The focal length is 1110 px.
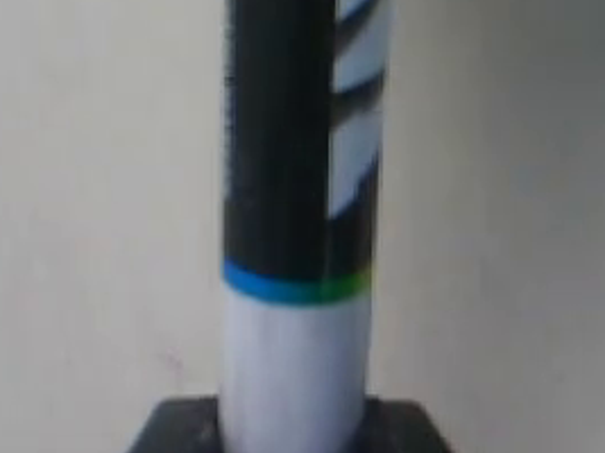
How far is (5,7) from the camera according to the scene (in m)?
0.143

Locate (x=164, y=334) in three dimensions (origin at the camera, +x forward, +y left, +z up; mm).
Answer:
(151, 19, -14)

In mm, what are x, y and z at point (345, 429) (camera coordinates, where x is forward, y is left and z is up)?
(100, -4, -18)

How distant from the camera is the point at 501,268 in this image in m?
0.141

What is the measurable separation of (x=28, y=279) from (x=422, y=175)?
2.18 inches

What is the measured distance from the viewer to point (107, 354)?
6.01 inches

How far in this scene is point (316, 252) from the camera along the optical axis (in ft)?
0.300

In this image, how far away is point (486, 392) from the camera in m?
0.146

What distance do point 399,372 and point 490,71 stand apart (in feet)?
0.134

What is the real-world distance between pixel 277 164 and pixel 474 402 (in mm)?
68

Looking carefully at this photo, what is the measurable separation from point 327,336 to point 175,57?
0.192ft

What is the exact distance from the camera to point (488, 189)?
0.456ft

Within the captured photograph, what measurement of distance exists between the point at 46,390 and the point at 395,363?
0.049m

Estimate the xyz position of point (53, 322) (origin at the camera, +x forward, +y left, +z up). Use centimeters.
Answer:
(15.3, 3.4, -1.3)

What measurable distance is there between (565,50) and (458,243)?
27 millimetres

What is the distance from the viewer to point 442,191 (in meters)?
0.140

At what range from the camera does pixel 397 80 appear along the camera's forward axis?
138 mm

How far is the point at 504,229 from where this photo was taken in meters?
0.140
